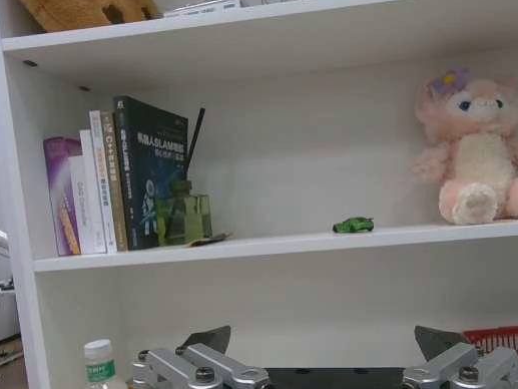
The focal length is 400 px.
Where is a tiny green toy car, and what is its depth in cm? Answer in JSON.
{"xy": [354, 225], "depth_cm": 63.4}
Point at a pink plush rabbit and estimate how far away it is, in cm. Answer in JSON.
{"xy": [472, 119], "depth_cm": 66.3}
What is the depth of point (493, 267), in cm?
80.0
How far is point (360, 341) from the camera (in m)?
0.84
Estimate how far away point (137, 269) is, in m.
0.87
